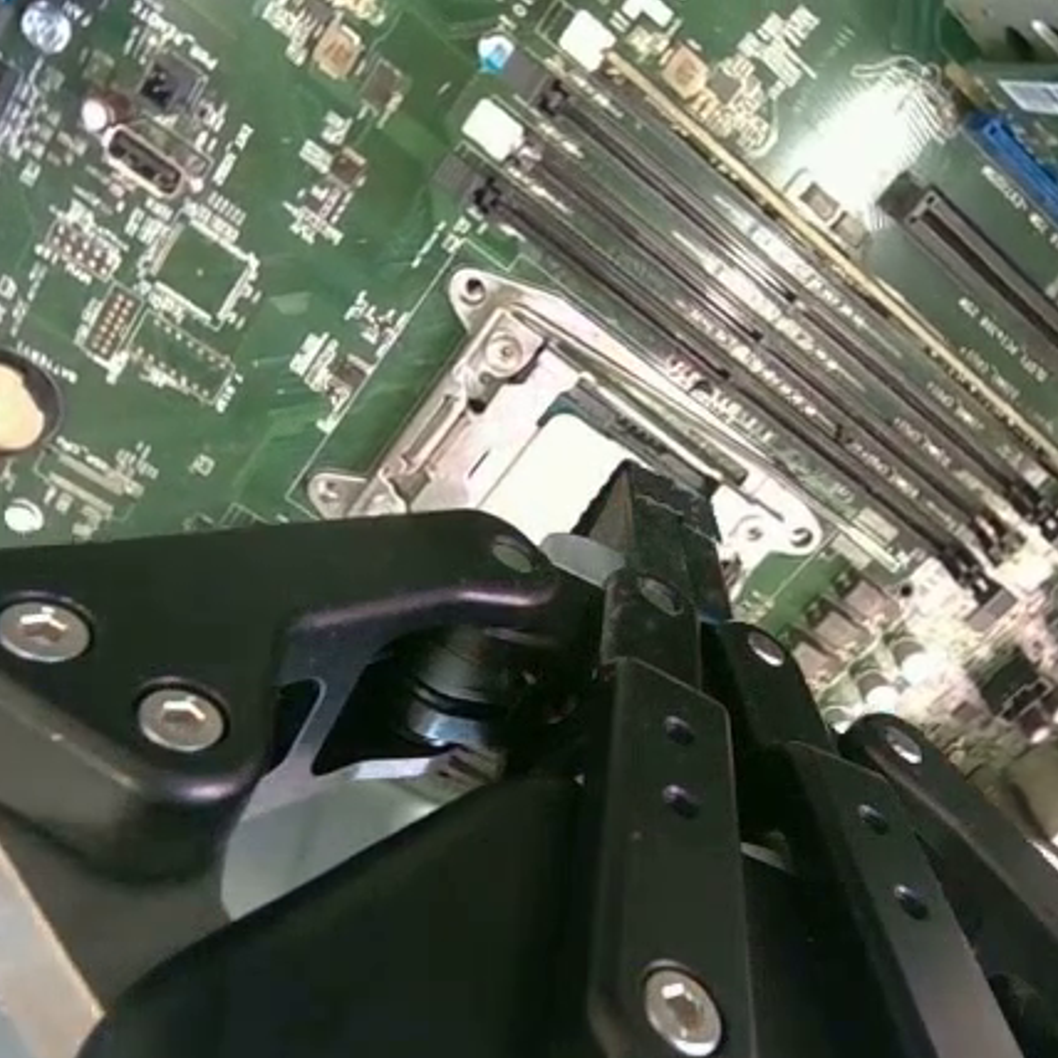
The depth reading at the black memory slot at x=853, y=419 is 220 mm.
